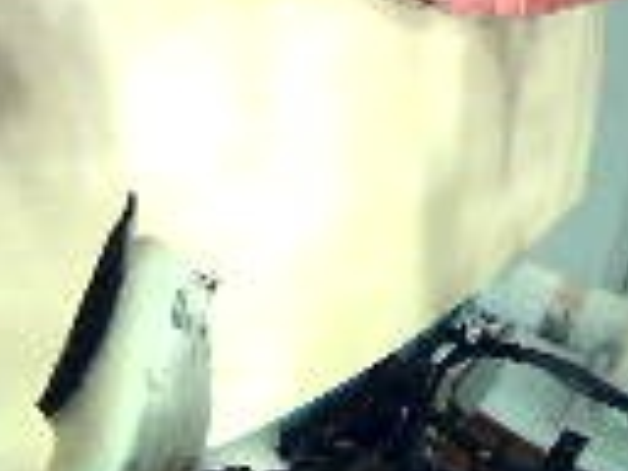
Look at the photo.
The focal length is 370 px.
Give the range difference of the surface at (483, 208) relative to the surface at (272, 345). Tell me briefly.
Depth difference is 12.5 centimetres.
Please report the distance between the lens and the surface at (414, 36). Tell me briefly.
Roughly 22.5 centimetres.
Camera-to-surface at (228, 85) range? Tell me briefly.
16.3 centimetres, roughly.
What is the depth value of the surface at (463, 80)? Tell me briefly.
The camera is 28.0 centimetres from the surface at (463, 80).
From this vantage point, how far off is the surface at (66, 321)? Tell me briefly.
Looks like 16.7 centimetres.
Has the surface at (2, 80) got more than 20 centimetres of space between it and the camera?
nope
How much is the distance from the surface at (463, 80) to the surface at (66, 321)? Tell me briefly.
About 32.1 centimetres.
